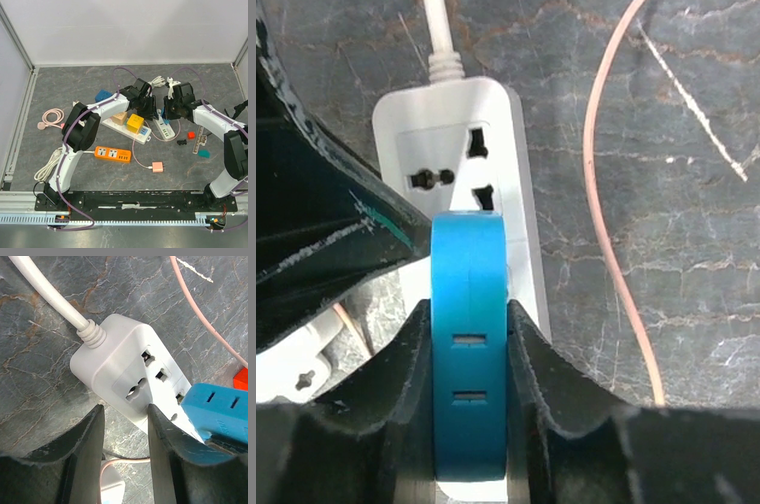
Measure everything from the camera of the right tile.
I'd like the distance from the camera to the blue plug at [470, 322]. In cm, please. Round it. ~11 centimeters
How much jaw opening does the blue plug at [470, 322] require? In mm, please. ~17 millimeters
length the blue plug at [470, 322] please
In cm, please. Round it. ~6 centimeters
